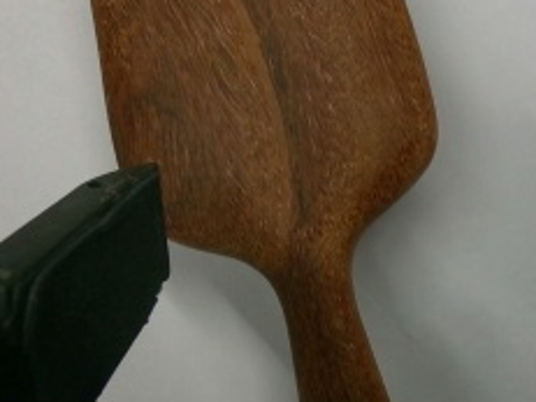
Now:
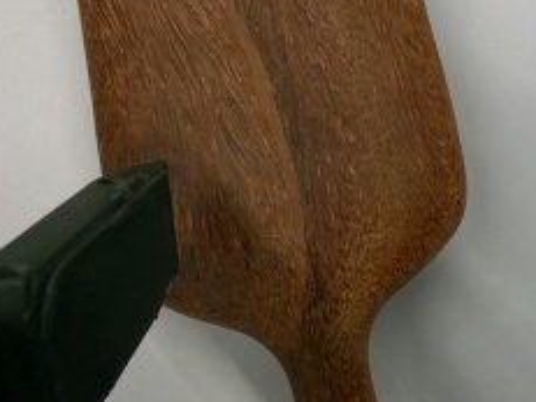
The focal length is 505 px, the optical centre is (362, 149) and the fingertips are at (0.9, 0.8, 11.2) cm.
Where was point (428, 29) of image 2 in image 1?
out of view
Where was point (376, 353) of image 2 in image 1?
[359, 276]
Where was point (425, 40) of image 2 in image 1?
out of view
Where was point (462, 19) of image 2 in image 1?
out of view
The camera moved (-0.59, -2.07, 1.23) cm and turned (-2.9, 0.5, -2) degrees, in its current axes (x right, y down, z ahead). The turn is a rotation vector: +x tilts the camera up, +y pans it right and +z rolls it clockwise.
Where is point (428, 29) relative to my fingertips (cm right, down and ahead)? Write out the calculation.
Match in image 1: out of view, so can't triangulate
Estimated depth ≈ 12.1 cm
Right of the camera = (x - centre x) * depth / focal length = (428 - 362) * 12.1 / 505 = 1.6 cm
Down from the camera = (y - centre y) * depth / focal length = (29 - 149) * 12.1 / 505 = -2.9 cm
From the fingertips = (right, down, depth) - fingertips = (1.6, -2.9, 12.1) - (0.9, 0.8, 11.2) = (0.7, -3.7, 0.9) cm
Would closing now pinch that exact spot? no
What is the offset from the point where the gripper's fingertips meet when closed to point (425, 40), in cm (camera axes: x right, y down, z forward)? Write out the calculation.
Match in image 1: out of view, so can't triangulate
Estimated depth ≈ 11.8 cm
Right of the camera = (x - centre x) * depth / focal length = (425 - 362) * 11.8 / 505 = 1.5 cm
Down from the camera = (y - centre y) * depth / focal length = (40 - 149) * 11.8 / 505 = -2.5 cm
From the fingertips = (right, down, depth) - fingertips = (1.5, -2.5, 11.8) - (0.9, 0.8, 11.2) = (0.6, -3.3, 0.6) cm
Would closing now pinch that exact spot? no
